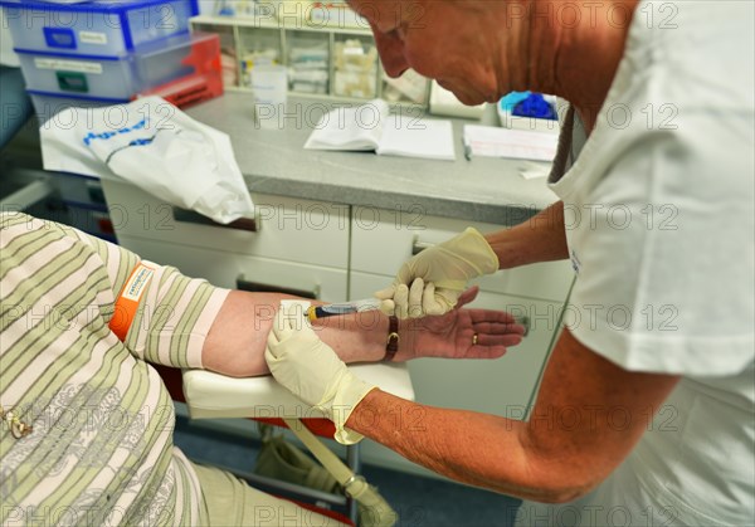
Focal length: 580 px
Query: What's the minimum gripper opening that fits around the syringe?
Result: 0.7 inches
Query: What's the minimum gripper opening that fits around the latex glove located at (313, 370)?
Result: 3.2 inches
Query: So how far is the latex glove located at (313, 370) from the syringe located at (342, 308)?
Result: 5.2 inches
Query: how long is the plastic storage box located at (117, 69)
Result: 15.7 inches
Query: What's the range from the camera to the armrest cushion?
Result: 31.8 inches
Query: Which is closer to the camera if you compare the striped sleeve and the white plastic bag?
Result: The striped sleeve
